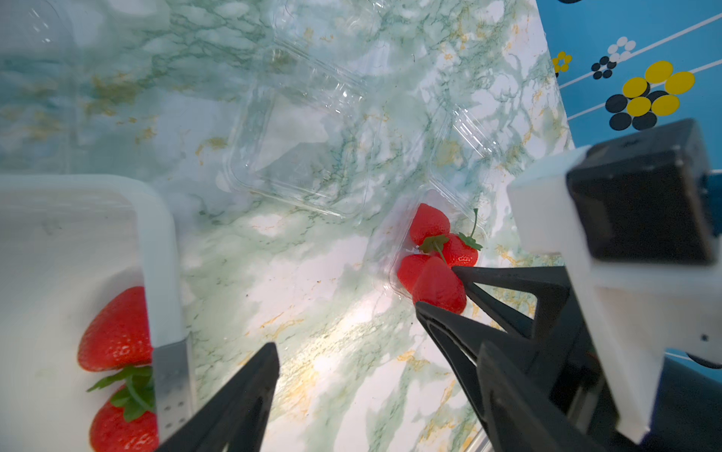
How far into the scene is the held strawberry at pixel column 440, row 288, counting from the camera (inches)? No need to be exact.
Answer: 7
Straight-line distance, the white basket at pixel column 155, row 242 to the spot at column 524, row 365 (inches)? No need to be exact.
Answer: 6
Give me the depth of the white basket at pixel column 155, row 242. Measure in inches. No need to be exact.
Answer: 4
The spot at column 583, row 200 or the spot at column 459, row 72, farther from camera?
Answer: spot at column 459, row 72
what depth is the spot at column 524, row 365 at
Measure in inches. No need to be exact.
Answer: 4
